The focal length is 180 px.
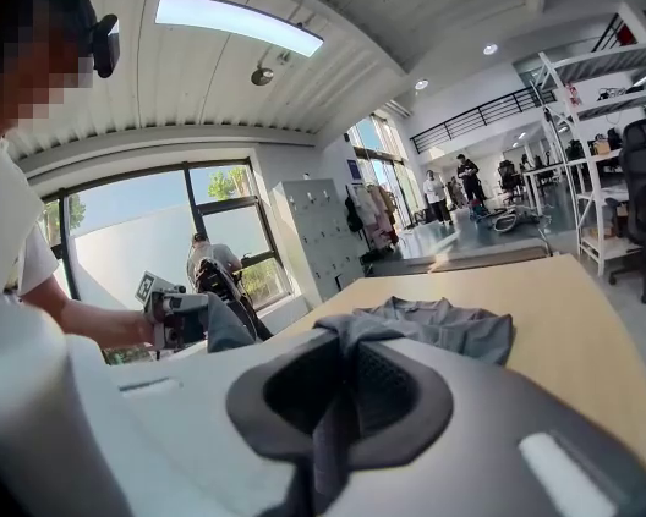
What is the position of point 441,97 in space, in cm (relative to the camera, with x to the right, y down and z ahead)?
(446.4, -626.6, 466.4)

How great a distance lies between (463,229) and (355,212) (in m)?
2.252

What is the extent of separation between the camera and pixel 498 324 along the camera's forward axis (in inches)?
11.09

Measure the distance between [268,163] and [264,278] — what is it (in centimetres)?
170.9

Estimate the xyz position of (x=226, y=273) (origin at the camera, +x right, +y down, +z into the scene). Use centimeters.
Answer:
(-88.1, 14.5, 162.9)

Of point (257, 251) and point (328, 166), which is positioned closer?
point (257, 251)

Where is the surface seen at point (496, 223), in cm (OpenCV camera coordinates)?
(262.0, -48.5, 205.4)

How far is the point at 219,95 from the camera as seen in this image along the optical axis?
1.472 m

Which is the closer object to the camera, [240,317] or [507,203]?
[240,317]

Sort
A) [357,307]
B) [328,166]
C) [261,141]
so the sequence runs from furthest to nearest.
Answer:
[328,166]
[261,141]
[357,307]

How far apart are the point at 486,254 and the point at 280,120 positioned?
344.2 cm

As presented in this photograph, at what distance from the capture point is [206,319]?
1.062ft

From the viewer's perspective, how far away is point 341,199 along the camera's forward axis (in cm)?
336.2

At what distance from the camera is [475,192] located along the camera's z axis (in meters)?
3.575

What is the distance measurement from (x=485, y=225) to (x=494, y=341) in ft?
11.911

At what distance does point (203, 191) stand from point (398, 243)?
152.49 inches

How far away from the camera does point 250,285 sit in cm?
260.9

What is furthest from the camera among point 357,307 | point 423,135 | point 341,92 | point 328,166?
point 423,135

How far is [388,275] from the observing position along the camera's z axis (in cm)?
297.6

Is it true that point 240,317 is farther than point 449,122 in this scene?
No

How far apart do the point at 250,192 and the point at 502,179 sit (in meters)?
6.376

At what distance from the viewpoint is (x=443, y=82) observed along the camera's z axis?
4005 mm

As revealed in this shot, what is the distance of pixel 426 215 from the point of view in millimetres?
5612
